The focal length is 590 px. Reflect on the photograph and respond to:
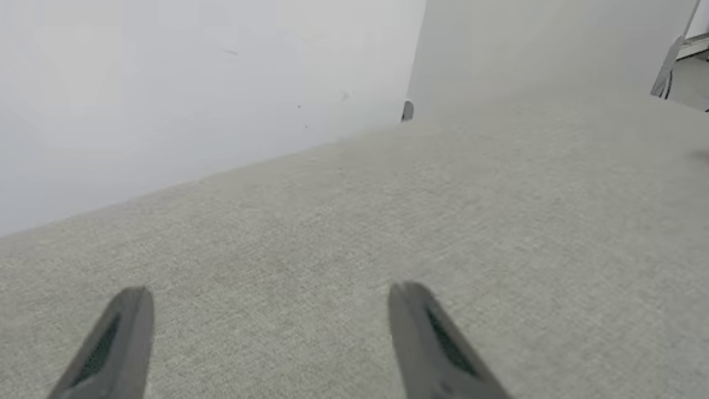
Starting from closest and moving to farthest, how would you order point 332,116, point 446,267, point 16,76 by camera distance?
point 446,267 < point 16,76 < point 332,116

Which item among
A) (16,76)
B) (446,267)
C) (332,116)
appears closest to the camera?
(446,267)

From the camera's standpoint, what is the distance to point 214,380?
7.99 inches

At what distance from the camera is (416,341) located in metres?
0.091

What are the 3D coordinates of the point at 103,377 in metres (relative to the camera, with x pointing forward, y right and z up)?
(0.078, -0.035, -0.025)

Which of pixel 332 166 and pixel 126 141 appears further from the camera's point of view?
pixel 126 141

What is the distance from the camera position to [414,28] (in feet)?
2.229

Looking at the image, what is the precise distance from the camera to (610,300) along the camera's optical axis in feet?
0.890

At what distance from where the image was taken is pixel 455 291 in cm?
26.1

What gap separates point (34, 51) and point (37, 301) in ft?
0.776

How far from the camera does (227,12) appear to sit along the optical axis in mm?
492

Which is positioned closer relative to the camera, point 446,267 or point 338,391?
point 338,391

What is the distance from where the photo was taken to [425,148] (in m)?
0.398

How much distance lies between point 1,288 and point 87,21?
0.247m

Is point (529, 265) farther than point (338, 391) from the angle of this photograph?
Yes

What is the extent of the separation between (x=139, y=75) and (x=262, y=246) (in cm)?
25.2

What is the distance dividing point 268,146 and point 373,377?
0.409 metres

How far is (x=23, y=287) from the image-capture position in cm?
23.6

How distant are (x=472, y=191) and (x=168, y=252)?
0.575 ft

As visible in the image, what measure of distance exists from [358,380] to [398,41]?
0.526 m

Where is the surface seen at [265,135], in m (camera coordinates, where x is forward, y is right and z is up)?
(0.588, -0.089, 0.064)

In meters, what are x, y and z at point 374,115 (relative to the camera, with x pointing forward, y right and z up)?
(0.697, 0.021, 0.098)

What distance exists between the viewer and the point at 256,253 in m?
0.272
